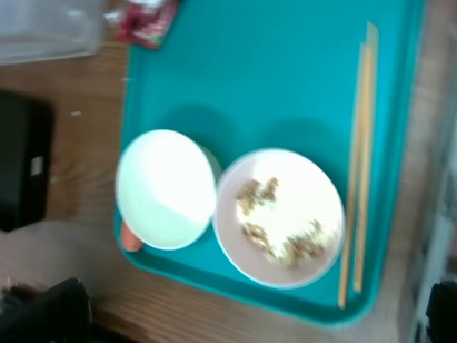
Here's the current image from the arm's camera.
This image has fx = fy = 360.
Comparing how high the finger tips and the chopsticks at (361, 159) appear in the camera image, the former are lower.
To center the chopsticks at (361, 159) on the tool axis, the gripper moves 9.1cm right and 5.8cm down.
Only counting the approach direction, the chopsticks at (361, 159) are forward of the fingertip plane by 22.9cm.
